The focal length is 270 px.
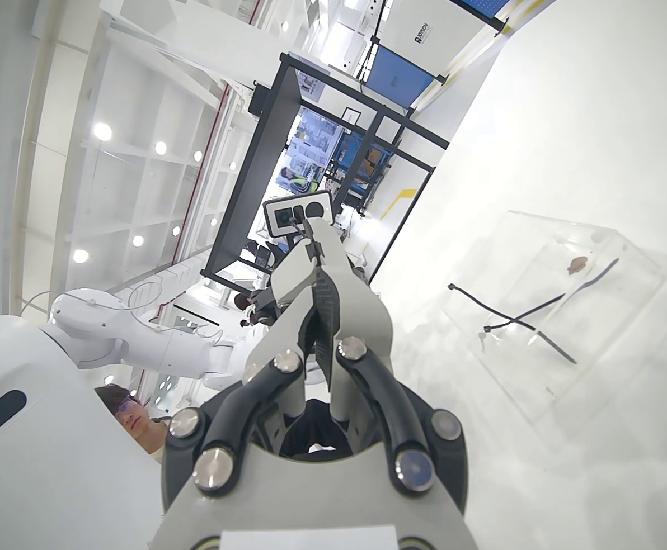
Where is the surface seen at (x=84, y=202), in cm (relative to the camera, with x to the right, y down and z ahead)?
(-243.6, -70.4, 246.5)

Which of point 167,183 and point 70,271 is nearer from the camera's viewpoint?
point 70,271

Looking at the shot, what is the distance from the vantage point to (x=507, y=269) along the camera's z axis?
25.2 centimetres

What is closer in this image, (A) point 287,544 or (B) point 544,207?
(A) point 287,544

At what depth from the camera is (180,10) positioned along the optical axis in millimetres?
2143

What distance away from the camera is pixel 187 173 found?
3.768m

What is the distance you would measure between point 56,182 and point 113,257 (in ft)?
4.388

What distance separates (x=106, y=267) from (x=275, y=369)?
4.123 m

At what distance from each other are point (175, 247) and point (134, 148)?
1.854 m

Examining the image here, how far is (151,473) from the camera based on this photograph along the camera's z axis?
1.210 feet

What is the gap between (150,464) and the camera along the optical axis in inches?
15.06

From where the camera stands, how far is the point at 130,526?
0.296 m

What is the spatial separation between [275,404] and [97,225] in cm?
371.6

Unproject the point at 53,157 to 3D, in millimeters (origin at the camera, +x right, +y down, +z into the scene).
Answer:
(-2292, -950, 1978)

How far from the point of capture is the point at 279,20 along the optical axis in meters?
3.141

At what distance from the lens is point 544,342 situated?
190 mm

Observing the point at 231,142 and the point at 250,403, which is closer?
the point at 250,403

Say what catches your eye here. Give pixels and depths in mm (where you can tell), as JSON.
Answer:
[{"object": "tray", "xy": [620, 292], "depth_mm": 156}, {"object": "scrap", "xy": [578, 265], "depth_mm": 189}, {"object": "crossed spare ties", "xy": [522, 313]}]
